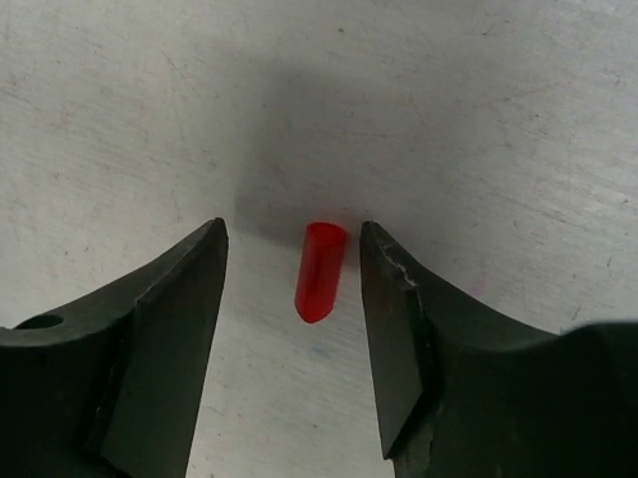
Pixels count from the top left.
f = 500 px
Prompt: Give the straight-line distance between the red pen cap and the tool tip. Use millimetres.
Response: 10 mm.

